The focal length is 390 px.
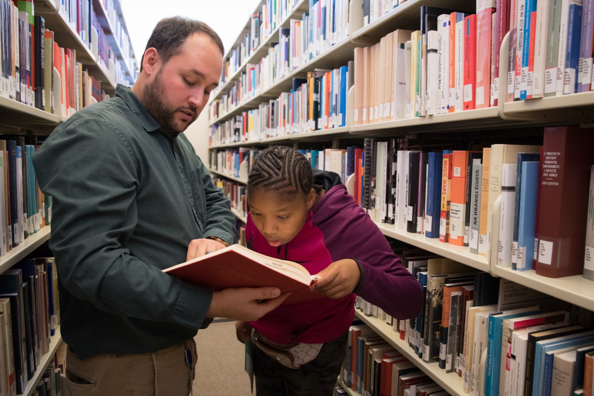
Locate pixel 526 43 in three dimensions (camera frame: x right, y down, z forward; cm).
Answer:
(53, -35, 91)

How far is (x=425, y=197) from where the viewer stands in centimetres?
136

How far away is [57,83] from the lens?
5.72 ft

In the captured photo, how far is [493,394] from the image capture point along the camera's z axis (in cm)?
103

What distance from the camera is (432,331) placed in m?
1.28

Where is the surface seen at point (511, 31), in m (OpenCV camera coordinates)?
(0.51, -0.40, 0.94)

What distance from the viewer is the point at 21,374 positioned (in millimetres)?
1252

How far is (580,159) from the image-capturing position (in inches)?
34.2

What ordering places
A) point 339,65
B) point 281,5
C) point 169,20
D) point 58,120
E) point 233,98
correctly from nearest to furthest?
point 169,20 < point 58,120 < point 339,65 < point 281,5 < point 233,98

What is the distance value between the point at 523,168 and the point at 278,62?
8.43 feet

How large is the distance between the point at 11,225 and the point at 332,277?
3.46ft

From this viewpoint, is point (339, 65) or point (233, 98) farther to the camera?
point (233, 98)

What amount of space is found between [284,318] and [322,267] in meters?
0.21

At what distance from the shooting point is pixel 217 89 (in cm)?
639

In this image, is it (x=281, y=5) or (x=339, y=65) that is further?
(x=281, y=5)

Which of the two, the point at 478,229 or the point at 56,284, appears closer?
the point at 478,229

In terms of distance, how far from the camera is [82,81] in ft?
8.04

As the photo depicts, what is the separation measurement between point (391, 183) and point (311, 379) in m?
0.76

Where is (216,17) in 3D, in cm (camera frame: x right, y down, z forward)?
(-113, -253, 554)

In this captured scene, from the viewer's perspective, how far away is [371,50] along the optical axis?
1680 millimetres

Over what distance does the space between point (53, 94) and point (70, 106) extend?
1.27 ft

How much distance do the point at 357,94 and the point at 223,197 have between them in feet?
2.61

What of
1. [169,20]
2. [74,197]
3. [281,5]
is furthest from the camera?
[281,5]
